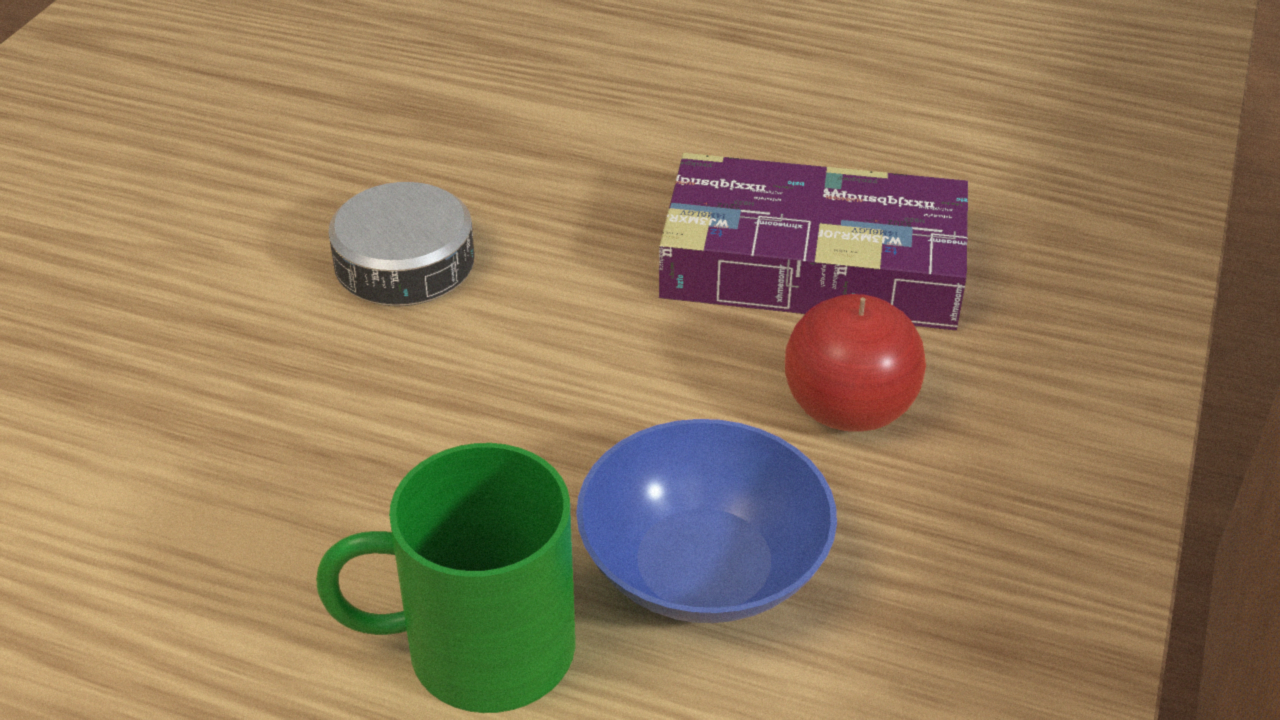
Operator: Estimate the true distance between the mug at x=474, y=615 and the can at x=402, y=243.
Robot: 313mm
Operator: Can you tell if the surface at x=744, y=614 is closer to the camera than the can at x=402, y=243? Answer yes or no.
Robot: yes
Operator: Depth to the mug at x=474, y=615, please.
Robot: 675mm
Operator: what is distance of the bowl at x=706, y=519 to the camera
Robot: 806mm
Operator: How far away does the box at x=814, y=238 sit from the point where this was shot?
Robot: 918mm
Operator: How far is the surface at x=213, y=194 to the box at x=814, y=238?
Robot: 391mm
Operator: Depth to the surface at x=213, y=194, please.
Robot: 1017mm
Operator: distance from camera to the surface at x=384, y=718?
Robot: 721mm
